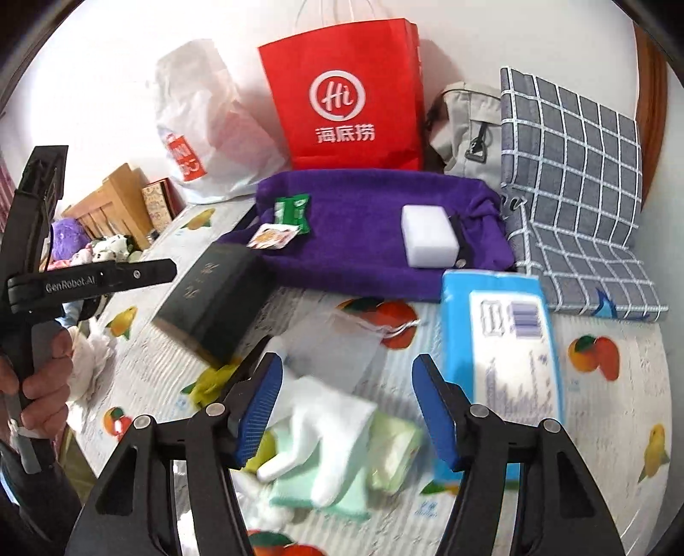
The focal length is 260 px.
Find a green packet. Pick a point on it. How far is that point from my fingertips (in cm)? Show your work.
Where the fingertips would meet: pixel (350, 363), depth: about 12.9 cm
Green packet: pixel (293, 211), depth: about 37.1 cm
Ahead = object depth - fingertip depth = 37.1 - 12.9 = 24.2 cm
Right of the fingertips: about -8.1 cm
Down from the fingertips: about -15.4 cm
Straight-line distance = sqrt(ahead^2 + right^2 + down^2) = sqrt(24.2^2 + (-8.1)^2 + (-15.4)^2) = 29.8 cm
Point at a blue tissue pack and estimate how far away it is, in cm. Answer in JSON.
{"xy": [500, 350], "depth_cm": 15.0}
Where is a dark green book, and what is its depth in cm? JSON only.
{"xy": [212, 294], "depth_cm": 21.8}
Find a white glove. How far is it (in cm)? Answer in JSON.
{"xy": [324, 432], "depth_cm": 14.6}
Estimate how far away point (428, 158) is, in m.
0.397
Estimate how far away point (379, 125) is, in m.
0.332
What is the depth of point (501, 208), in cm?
28.2
